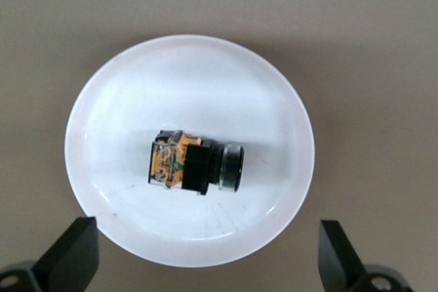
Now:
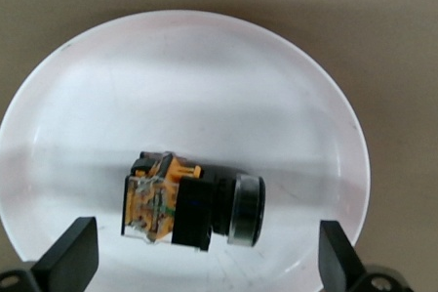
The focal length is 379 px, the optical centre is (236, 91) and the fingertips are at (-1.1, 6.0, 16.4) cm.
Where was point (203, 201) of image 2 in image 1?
[202, 160]
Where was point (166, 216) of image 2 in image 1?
[178, 169]
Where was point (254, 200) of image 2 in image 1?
[235, 160]
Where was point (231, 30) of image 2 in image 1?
[222, 48]
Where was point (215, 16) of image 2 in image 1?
[212, 39]
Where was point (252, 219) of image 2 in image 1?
[234, 172]
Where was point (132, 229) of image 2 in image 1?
[155, 179]
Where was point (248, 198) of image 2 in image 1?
[232, 159]
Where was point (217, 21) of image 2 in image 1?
[213, 43]
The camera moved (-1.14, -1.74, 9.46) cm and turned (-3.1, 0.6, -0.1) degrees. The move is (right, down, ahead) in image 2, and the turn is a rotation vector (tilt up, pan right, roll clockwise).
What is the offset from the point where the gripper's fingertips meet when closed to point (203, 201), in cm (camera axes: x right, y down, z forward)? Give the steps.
Same point in image 1: (202, 160)
Lens distortion: small
With the camera's turn undone = (202, 160) rotated by (3.1, -0.6, 0.1) degrees = (198, 139)
Parallax in y = 139 - 201 = -62 px
Pixels from centre = 139 - 91 = 48 px
Depth = (focal length · move down - pixels from centre · move ahead) / parallax = (379 · (-1.74) - 48 · 9.46) / (-62) = (-659.46 - 454.08) / (-62) = -1113.54 / (-62) = 18.0 cm
Right of the camera = (x - centre x) · depth / focal length = (203 - 236) · 18.0 / 379 = -1.6 cm
Down from the camera = (y - centre y) · depth / focal length = (201 - 91) · 18.0 / 379 = 5.2 cm
Offset = (right, down, depth) - fingertips = (-1.6, 5.2, 18.0) - (-1.1, 6.0, 16.4) = (-0.5, -0.8, 1.6) cm
Would closing now pinch that exact spot? no
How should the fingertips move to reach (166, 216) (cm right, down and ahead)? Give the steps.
Same point in image 1: (178, 169)
Lens distortion: small
With the camera's turn undone = (178, 169) rotated by (3.1, -0.6, 0.1) degrees = (174, 148)
Parallax in y = 148 - 216 = -68 px
Pixels from centre = 148 - 91 = 57 px
Depth = (focal length · move down - pixels from centre · move ahead) / parallax = (379 · (-1.74) - 57 · 9.46) / (-68) = (-659.46 - 539.22) / (-68) = -1198.68 / (-68) = 17.6 cm
Right of the camera = (x - centre x) · depth / focal length = (166 - 236) · 17.6 / 379 = -3.3 cm
Down from the camera = (y - centre y) · depth / focal length = (216 - 91) · 17.6 / 379 = 5.8 cm
Offset = (right, down, depth) - fingertips = (-3.3, 5.8, 17.6) - (-1.1, 6.0, 16.4) = (-2.2, -0.2, 1.2) cm
Would closing now pinch that exact spot? maybe
